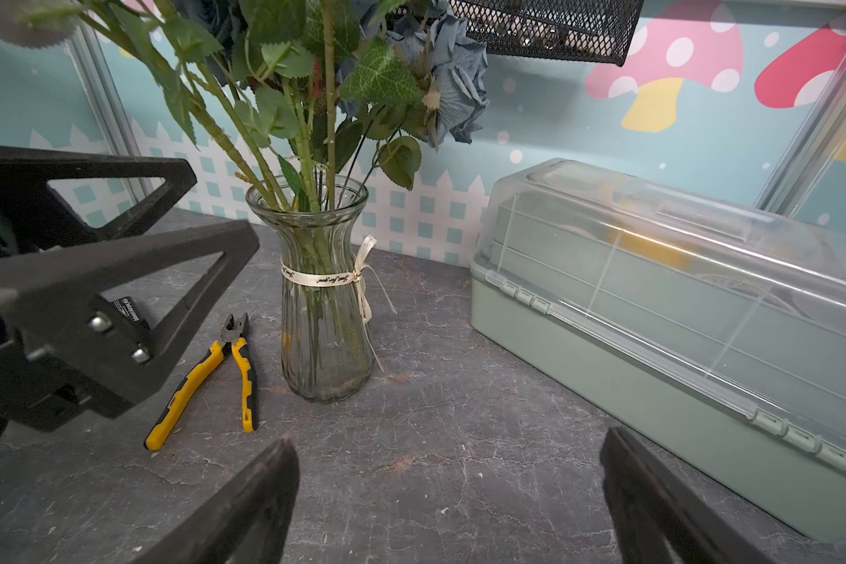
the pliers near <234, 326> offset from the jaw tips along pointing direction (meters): 0.302
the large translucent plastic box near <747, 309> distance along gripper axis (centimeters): 17.0
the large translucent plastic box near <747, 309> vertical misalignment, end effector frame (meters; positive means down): +0.054
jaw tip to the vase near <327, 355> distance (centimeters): 26.2
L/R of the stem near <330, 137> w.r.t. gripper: left
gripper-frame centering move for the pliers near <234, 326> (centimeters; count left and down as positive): +28.7, +16.1
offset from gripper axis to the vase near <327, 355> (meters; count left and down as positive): +0.120, +0.123
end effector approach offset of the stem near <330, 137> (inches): 7.6
